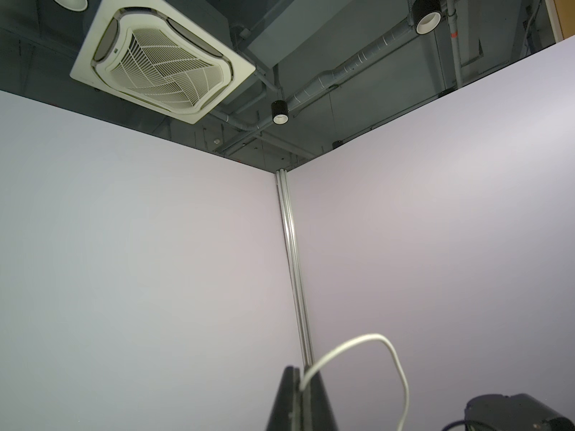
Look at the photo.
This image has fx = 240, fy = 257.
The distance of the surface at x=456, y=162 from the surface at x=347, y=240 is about 34 cm.
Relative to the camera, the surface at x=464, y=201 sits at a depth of 55 cm.
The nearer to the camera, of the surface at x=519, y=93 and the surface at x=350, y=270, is the surface at x=519, y=93.
